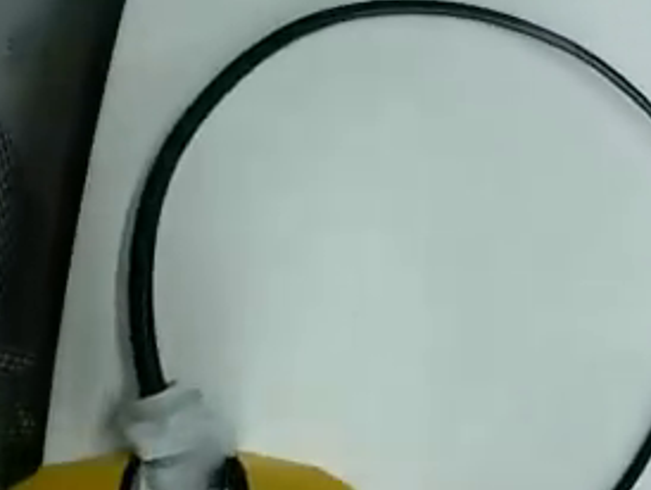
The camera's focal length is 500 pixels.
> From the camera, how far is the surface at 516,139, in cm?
18.4 centimetres
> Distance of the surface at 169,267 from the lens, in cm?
13.1 centimetres
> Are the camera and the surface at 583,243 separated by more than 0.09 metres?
yes
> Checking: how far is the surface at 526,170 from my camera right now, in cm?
18.2 centimetres
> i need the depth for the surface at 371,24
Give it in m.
0.175 metres
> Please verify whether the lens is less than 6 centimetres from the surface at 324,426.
no
